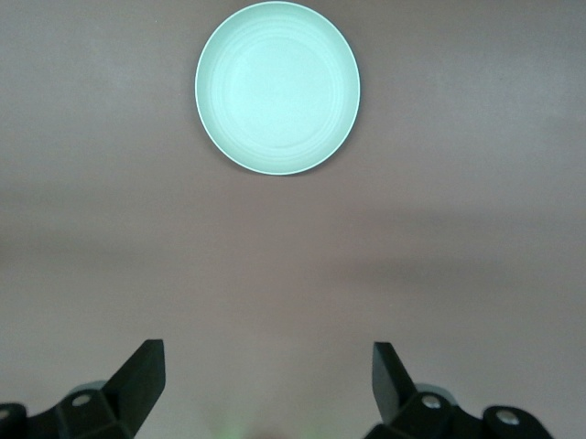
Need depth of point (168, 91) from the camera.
Depth: 0.501 meters.
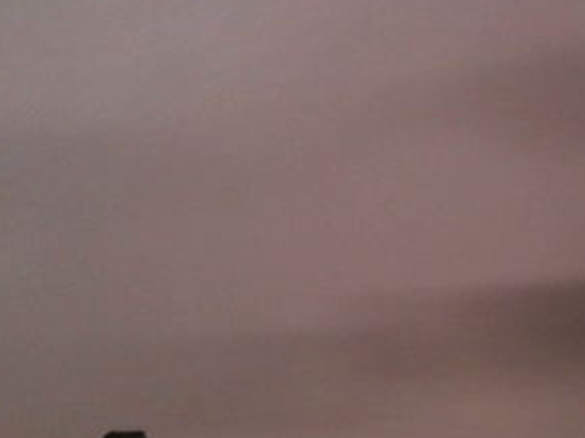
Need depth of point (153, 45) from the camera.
Depth: 0.264 meters.
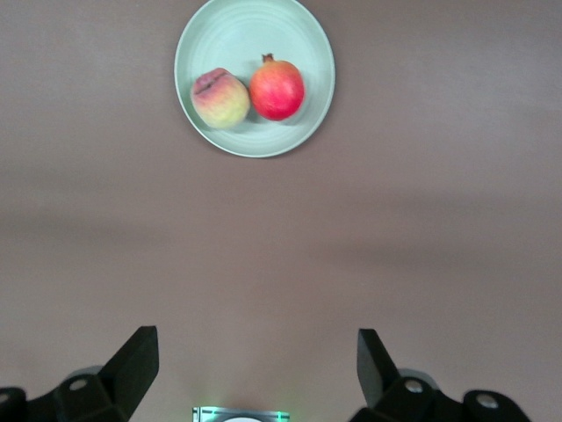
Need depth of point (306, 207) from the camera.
Depth: 0.535 meters.
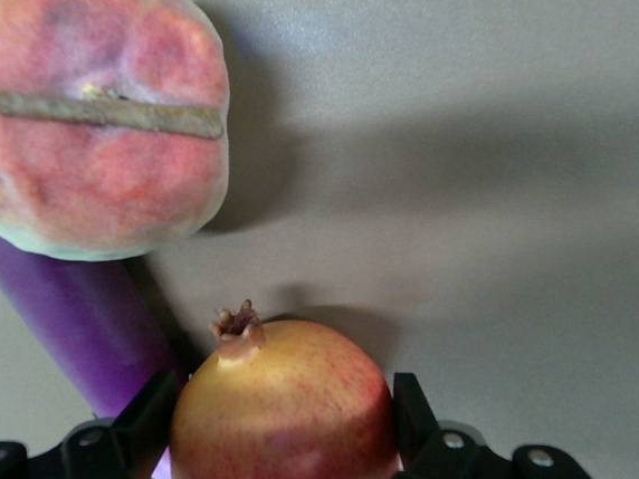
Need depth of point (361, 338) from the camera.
Depth: 0.172 meters.
